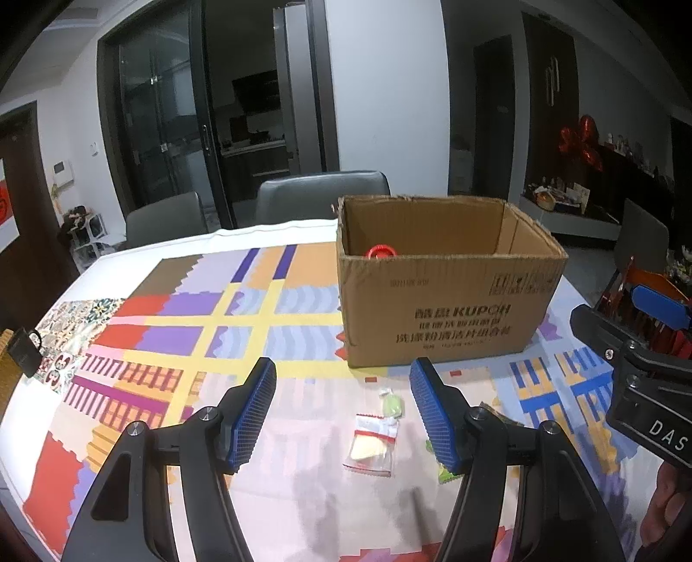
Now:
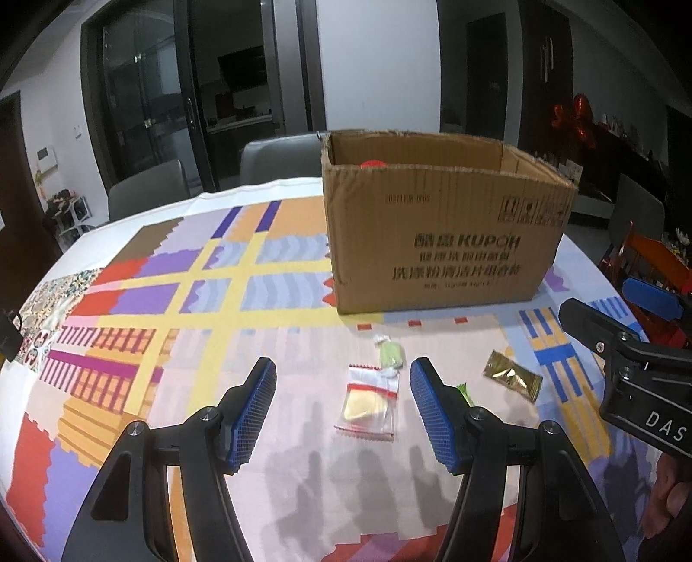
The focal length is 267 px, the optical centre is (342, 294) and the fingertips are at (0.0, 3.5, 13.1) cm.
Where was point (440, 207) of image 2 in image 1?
[438, 287]
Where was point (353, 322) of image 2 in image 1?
[361, 375]
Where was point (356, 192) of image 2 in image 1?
[365, 278]
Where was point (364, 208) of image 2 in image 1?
[372, 290]
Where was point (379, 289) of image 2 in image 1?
[383, 349]
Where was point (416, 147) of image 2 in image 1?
[422, 212]
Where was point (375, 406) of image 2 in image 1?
[377, 449]
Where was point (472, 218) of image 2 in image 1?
[467, 293]
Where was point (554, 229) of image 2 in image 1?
[544, 294]
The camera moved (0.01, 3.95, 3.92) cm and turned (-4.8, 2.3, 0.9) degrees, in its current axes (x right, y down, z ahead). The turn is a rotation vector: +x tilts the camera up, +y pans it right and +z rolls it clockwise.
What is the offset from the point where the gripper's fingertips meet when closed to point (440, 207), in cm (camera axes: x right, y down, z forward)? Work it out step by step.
Match in image 1: (438, 287)
Lens distortion: too large to triangulate
Depth ≈ 17.9 cm
Right of the camera ≈ 7.2 cm
Down from the camera ≈ -6.4 cm
From the fingertips = (right, down, depth) − fingertips = (7.2, -6.4, 17.9) − (0.0, 3.5, 13.1) = (7.2, -9.9, 4.8) cm
Between the fingers? no
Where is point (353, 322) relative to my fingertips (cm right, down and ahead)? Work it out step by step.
Match in image 1: (361, 375)
Lens distortion: too large to triangulate
Depth ≈ 26.0 cm
Right of the camera = (x − centre x) × depth / focal length = (353 − 342) × 26.0 / 267 = 1.1 cm
Down from the camera = (y − centre y) × depth / focal length = (322 − 294) × 26.0 / 267 = 2.7 cm
From the fingertips = (right, down, depth) − fingertips = (1.1, 2.7, 26.0) − (0.0, 3.5, 13.1) = (1.1, -0.8, 12.9) cm
Between the fingers? no
